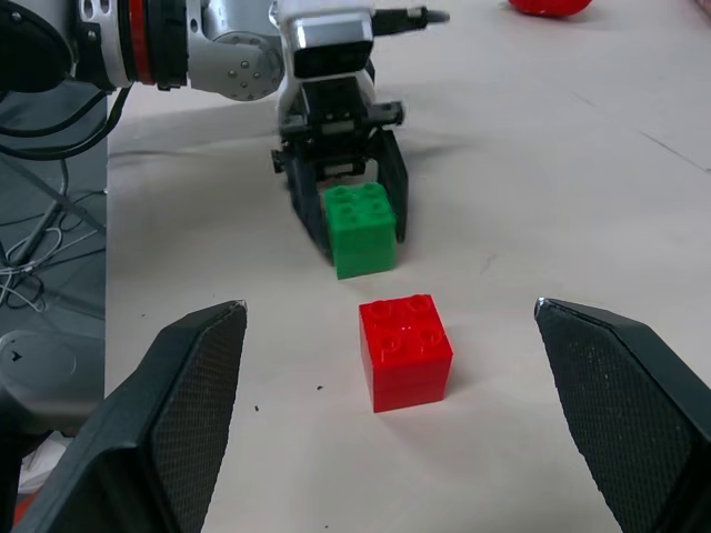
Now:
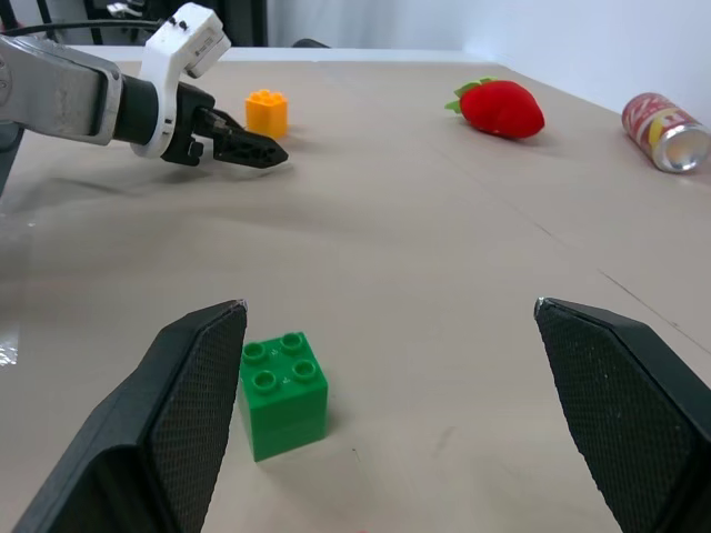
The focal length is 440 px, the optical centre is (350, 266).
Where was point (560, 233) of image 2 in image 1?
[603, 103]
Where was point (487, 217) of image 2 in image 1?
[530, 94]
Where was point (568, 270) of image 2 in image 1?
[608, 134]
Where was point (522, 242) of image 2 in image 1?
[564, 114]
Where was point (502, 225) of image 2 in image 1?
[545, 101]
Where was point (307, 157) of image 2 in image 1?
hidden
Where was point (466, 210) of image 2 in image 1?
[509, 90]
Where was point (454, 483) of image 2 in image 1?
[501, 291]
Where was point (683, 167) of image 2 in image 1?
out of view
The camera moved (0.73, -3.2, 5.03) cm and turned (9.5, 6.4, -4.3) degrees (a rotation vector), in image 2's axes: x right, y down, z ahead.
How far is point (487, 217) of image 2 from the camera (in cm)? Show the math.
Match in image 1: (530, 94)
Lens distortion: small
Without the rotation = (530, 94) rotated by (-9.5, -6.4, 4.3) degrees = (477, 189)
Parallax in y = 189 − 217 = -28 px
Pixels from centre = 189 − 266 = -77 px
Depth = (focal length × move down − pixels from centre × move ahead) ÷ parallax = (440 × (-3.2) − (-77) × 5.03) ÷ (-28) = (-1408 − (-387.31)) ÷ (-28) = -1020.69 ÷ (-28) = 36.5 cm
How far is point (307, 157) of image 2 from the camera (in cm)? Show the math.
Match in image 1: hidden, so can't triangulate
Estimated depth ≈ 42.5 cm
